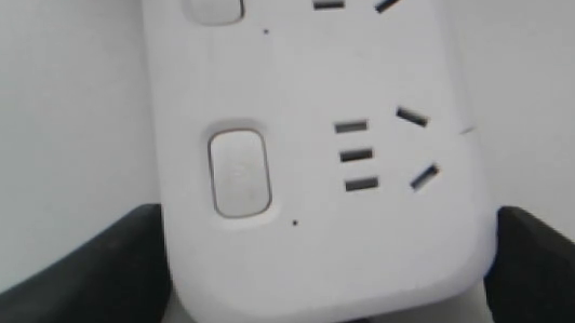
Question: Is the width of the switch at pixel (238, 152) larger than 2.3cm?
A: Yes B: No
Answer: B: No

Question: Given the location of the switch at pixel (238, 152), what camera-frame translation (left/right, up/down, forward/back) would bring the power strip at pixel (324, 190) to it? (in centimetres)
Answer: Left by 1.6cm; up by 0.7cm; back by 0.1cm

